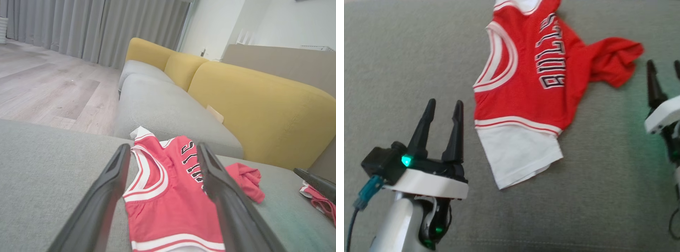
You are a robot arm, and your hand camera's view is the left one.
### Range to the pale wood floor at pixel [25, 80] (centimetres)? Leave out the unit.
147.2

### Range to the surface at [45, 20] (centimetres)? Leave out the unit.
293.2

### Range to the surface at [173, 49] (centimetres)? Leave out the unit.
363.4

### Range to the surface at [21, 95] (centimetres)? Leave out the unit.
121.4

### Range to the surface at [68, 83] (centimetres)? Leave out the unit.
179.5

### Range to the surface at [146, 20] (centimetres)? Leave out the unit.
331.1

